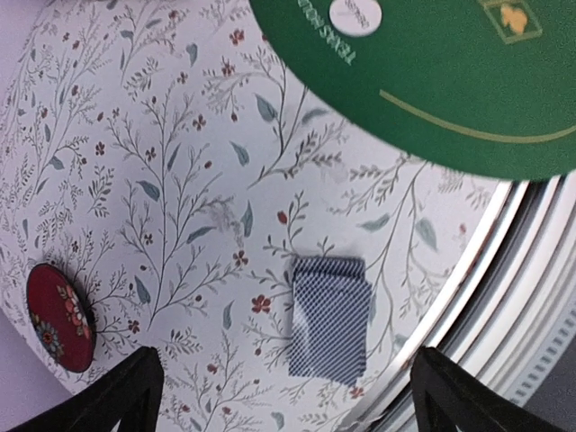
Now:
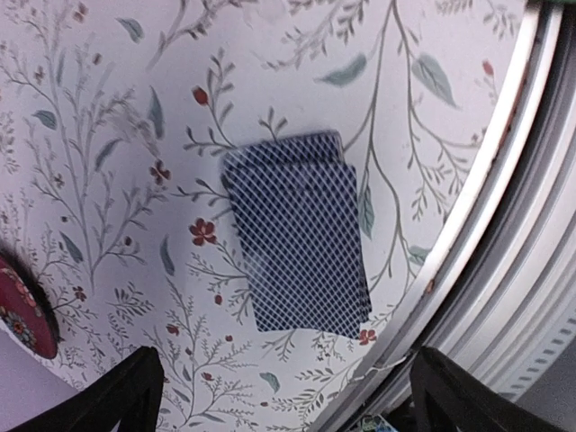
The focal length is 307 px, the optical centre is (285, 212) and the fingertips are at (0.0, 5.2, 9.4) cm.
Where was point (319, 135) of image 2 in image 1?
[353, 260]
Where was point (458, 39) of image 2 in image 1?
[447, 209]
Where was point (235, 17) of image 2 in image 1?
[315, 172]
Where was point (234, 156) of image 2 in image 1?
[299, 262]
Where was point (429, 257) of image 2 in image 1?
[407, 343]
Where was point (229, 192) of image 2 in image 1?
[293, 283]
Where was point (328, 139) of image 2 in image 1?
[359, 264]
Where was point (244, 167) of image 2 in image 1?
[305, 271]
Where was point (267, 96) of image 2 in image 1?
[325, 229]
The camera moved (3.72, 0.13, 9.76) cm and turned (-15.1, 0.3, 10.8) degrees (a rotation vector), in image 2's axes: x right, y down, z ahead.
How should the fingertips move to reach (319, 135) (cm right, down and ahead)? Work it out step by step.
In image 1: (353, 260)
Lens distortion: too large to triangulate
Depth by eye ≈ 14.3 cm
Right of the camera = (x − centre x) × depth ÷ focal length = (319 − 285) × 14.3 ÷ 307 = 1.6 cm
Down from the camera = (y − centre y) × depth ÷ focal length = (135 − 212) × 14.3 ÷ 307 = -3.6 cm
From the fingertips = (right, down, depth) − fingertips = (1.6, -3.6, 14.3) − (0.0, 5.2, 9.4) = (1.6, -8.8, 4.9) cm
Would the fingertips close on that exact spot? no
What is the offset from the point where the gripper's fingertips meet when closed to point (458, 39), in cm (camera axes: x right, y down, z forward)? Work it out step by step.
In image 1: (447, 209)
Lens distortion: too large to triangulate
Depth by eye ≈ 12.2 cm
Right of the camera ≈ 8.8 cm
Down from the camera ≈ -8.8 cm
From the fingertips = (right, down, depth) − fingertips = (8.8, -8.8, 12.2) − (0.0, 5.2, 9.4) = (8.8, -14.0, 2.8) cm
Would the fingertips close on that exact spot? no
